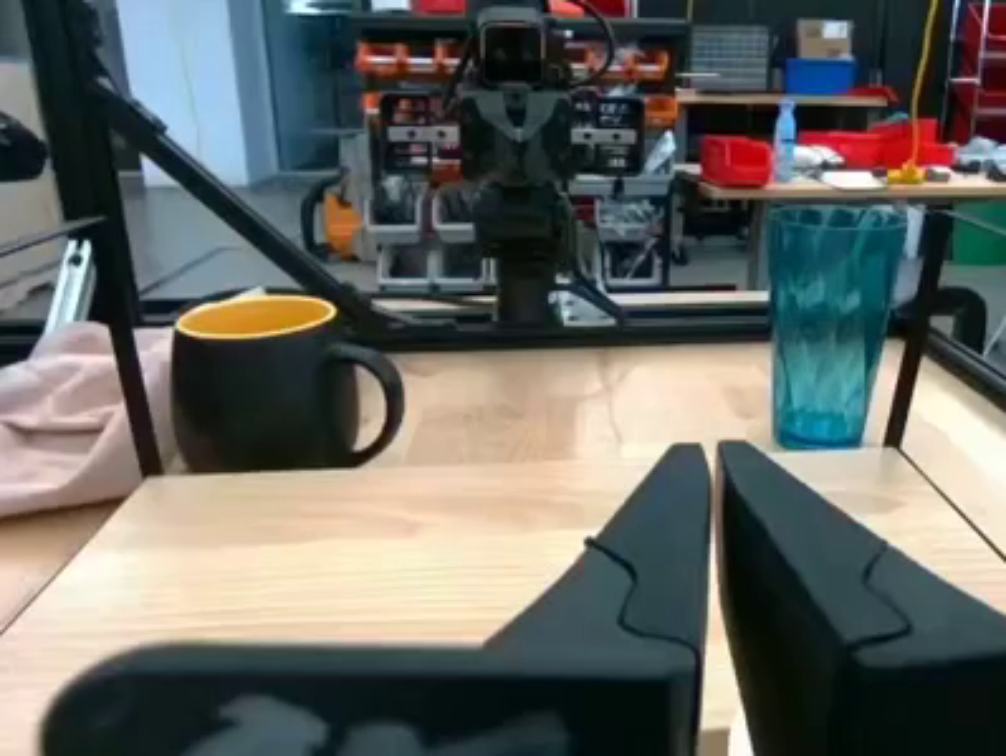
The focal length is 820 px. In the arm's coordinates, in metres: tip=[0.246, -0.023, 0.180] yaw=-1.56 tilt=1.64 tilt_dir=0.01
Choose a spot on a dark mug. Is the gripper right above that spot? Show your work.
Dark mug: at (266, 408)
Spot straight below the gripper: below the picture
Gap right in the picture ≈ -0.209 m
Gap up in the picture ≈ 0.321 m
Picture right, in the arm's axes = (cos(yaw), sin(yaw)) = (cos(-1.56), sin(-1.56)) = (0.011, -1.000)
Picture up, in the arm's axes = (-sin(yaw), cos(yaw)) = (1.000, 0.011)
Move = gap right * picture right + gap up * picture up = -0.209 * (0.011, -1.000) + 0.321 * (1.000, 0.011) = (0.319, 0.213) m
Goal = tip + move = (0.246, -0.023) + (0.319, 0.213) = (0.565, 0.190) m
Length of the move = sqrt(0.319^2 + 0.213^2) = 0.384 m
Lined up (within 0.02 m)? 0.384 >= 0.02, so no
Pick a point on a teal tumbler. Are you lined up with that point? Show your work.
Teal tumbler: at (835, 243)
Spot straight below the gripper: below the picture
Gap right in the picture ≈ 0.119 m
Gap up in the picture ≈ 0.408 m
Picture right, in the arm's axes = (cos(yaw), sin(yaw)) = (cos(-1.56), sin(-1.56)) = (0.011, -1.000)
Picture up, in the arm's axes = (-sin(yaw), cos(yaw)) = (1.000, 0.011)
Move = gap right * picture right + gap up * picture up = 0.119 * (0.011, -1.000) + 0.408 * (1.000, 0.011) = (0.409, -0.115) m
Goal = tip + move = (0.246, -0.023) + (0.409, -0.115) = (0.655, -0.138) m
Length of the move = sqrt(0.409^2 + (-0.115)^2) = 0.425 m
Lined up (within 0.02 m)? 0.425 >= 0.02, so no
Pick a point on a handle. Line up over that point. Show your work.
Handle: at (352, 355)
Spot straight below the gripper: below the picture
Gap right in the picture ≈ -0.167 m
Gap up in the picture ≈ 0.348 m
Picture right, in the arm's axes = (cos(yaw), sin(yaw)) = (cos(-1.56), sin(-1.56)) = (0.011, -1.000)
Picture up, in the arm's axes = (-sin(yaw), cos(yaw)) = (1.000, 0.011)
Move = gap right * picture right + gap up * picture up = -0.167 * (0.011, -1.000) + 0.348 * (1.000, 0.011) = (0.346, 0.171) m
Goal = tip + move = (0.246, -0.023) + (0.346, 0.171) = (0.592, 0.148) m
Length of the move = sqrt(0.346^2 + 0.171^2) = 0.386 m
Lined up before moving (within 0.02 m)? 0.386 >= 0.02, so no
